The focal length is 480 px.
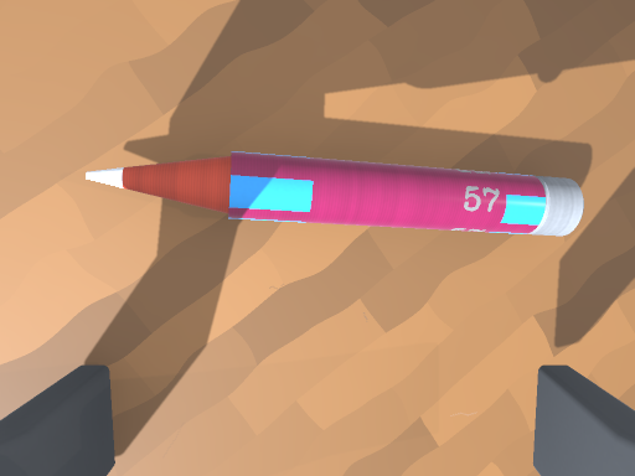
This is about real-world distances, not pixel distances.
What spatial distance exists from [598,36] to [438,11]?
0.137 ft

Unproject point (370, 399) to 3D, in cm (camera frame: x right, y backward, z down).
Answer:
(1.2, -11.3, 3.8)

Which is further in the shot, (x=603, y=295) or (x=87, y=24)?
(x=603, y=295)

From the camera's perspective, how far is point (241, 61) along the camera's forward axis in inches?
3.92

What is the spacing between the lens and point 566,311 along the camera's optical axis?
12.1 cm

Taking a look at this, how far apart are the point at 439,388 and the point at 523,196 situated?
0.050m

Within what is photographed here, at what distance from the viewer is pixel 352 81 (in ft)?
0.343

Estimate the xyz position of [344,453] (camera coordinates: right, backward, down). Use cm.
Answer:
(0.6, -11.3, 5.1)

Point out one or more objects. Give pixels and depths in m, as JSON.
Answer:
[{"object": "marker", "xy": [360, 193], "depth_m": 0.093}]

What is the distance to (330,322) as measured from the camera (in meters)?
0.109

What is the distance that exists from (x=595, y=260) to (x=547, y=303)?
0.055 feet

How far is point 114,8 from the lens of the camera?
0.094m

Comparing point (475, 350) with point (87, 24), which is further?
point (475, 350)

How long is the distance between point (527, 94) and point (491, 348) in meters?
0.062

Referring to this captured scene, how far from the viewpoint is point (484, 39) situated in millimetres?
110

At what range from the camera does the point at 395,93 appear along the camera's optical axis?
0.107 metres

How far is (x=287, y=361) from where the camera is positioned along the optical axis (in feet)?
0.354
